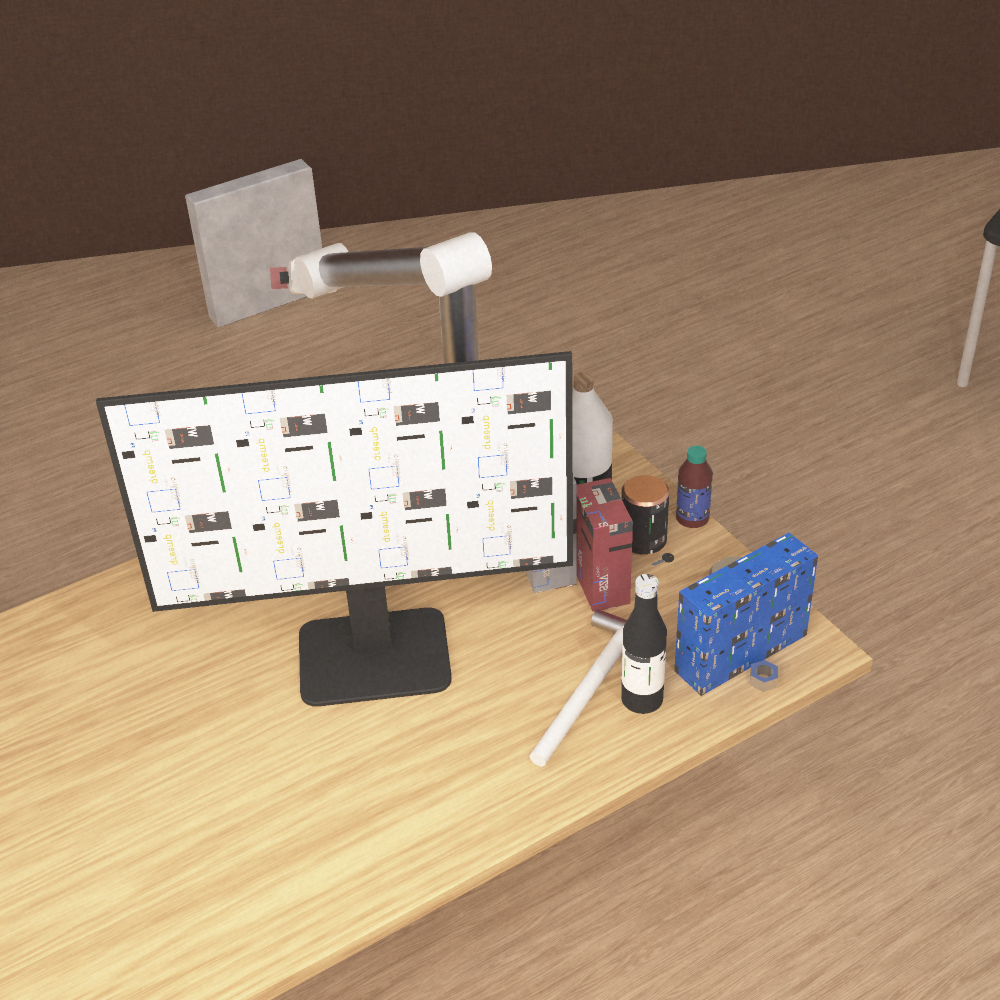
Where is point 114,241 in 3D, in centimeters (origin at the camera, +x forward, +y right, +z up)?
(446.8, -117.5, 78.8)

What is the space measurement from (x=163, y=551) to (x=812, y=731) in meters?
1.531

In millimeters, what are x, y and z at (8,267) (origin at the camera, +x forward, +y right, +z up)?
(4459, -1495, 707)

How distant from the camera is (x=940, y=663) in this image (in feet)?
10.199

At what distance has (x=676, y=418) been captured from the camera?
12.395 ft

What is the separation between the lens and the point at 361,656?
2.165 m

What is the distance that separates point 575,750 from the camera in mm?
2029

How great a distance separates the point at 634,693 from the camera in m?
2.052

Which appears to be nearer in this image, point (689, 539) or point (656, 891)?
point (689, 539)

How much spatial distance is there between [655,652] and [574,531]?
279mm

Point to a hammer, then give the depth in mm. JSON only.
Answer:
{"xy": [583, 688], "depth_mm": 2081}

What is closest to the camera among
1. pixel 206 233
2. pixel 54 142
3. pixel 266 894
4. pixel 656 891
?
pixel 266 894

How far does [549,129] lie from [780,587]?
2739 millimetres

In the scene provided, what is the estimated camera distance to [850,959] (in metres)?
2.589

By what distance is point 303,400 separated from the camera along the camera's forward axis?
1851mm

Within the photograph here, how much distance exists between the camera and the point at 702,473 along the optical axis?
230.1 cm

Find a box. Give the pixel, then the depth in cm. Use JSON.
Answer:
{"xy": [744, 613], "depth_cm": 204.0}

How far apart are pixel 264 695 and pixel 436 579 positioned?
307 millimetres

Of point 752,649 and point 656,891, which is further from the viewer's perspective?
point 656,891
